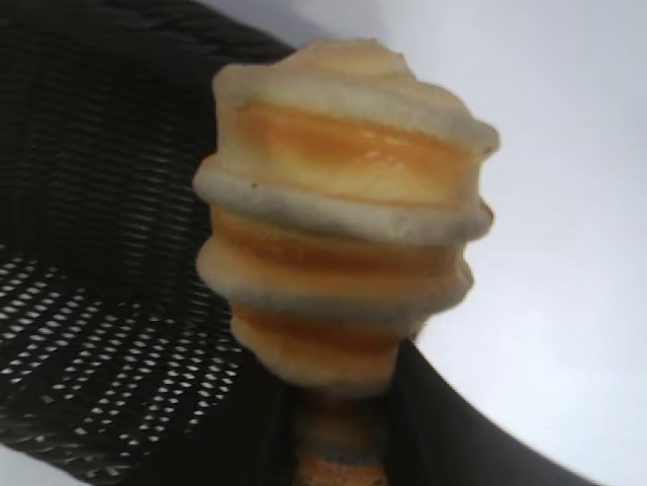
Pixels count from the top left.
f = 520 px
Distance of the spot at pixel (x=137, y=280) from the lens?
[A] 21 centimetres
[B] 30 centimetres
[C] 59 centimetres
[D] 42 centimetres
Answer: B
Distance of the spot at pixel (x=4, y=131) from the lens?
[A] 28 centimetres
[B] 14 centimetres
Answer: A
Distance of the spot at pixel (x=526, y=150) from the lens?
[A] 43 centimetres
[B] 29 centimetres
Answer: B
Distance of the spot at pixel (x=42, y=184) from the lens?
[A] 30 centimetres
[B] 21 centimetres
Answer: A
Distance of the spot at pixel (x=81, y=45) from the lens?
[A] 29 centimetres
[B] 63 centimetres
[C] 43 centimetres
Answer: A
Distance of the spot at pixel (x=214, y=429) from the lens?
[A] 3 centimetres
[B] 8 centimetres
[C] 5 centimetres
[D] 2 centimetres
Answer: B
